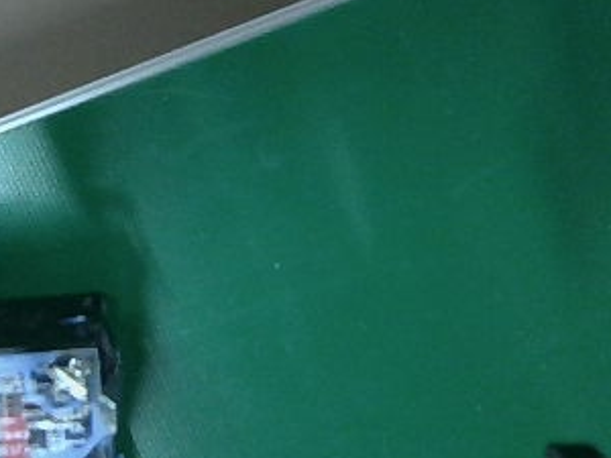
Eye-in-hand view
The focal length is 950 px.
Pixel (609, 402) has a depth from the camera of 210 mm.
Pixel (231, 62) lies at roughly 183 mm from the camera.
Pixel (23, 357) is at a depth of 175 mm.
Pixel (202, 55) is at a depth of 182 mm.
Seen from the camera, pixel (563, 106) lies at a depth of 193 mm.
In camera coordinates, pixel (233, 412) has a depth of 202 mm.
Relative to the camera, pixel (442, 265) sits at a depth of 199 mm.
